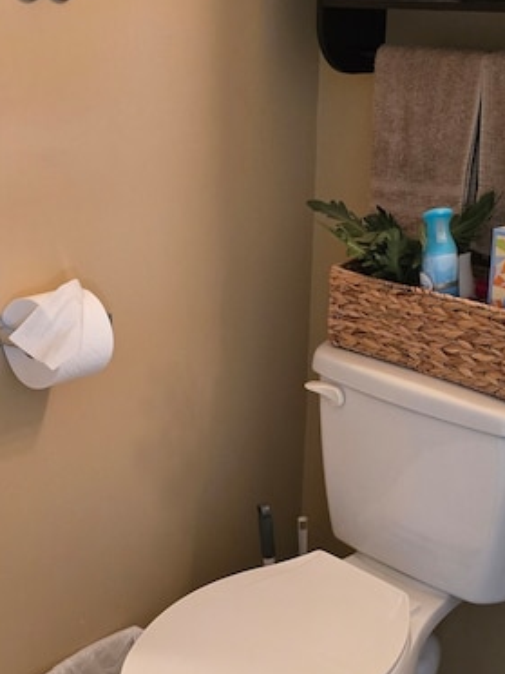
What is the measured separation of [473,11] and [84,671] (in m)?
1.29

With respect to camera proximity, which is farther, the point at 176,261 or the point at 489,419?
the point at 176,261

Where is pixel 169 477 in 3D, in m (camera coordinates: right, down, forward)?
(-0.15, 0.26, 1.95)

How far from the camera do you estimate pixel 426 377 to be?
1.67 meters

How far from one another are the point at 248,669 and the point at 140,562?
1.55ft

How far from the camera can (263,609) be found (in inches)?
65.1

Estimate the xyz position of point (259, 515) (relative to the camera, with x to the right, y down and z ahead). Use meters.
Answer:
(0.01, 0.33, 1.97)

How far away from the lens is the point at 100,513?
6.04ft

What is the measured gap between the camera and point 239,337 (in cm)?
202

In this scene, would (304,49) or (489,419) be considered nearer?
(489,419)

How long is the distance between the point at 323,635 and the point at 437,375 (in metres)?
0.44

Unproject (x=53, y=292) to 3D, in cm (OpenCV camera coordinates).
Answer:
(-30, -6, 160)

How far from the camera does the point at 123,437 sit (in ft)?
6.05

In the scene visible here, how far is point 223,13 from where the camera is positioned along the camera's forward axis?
182cm

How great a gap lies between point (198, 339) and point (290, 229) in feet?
0.98

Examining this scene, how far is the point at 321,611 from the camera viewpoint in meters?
1.65

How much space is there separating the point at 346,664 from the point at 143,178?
0.84 metres

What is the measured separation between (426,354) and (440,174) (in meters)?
0.31

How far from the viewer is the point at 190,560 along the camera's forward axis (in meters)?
2.04

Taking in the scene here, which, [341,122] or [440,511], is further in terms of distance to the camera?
[341,122]

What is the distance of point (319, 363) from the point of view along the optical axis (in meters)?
1.79
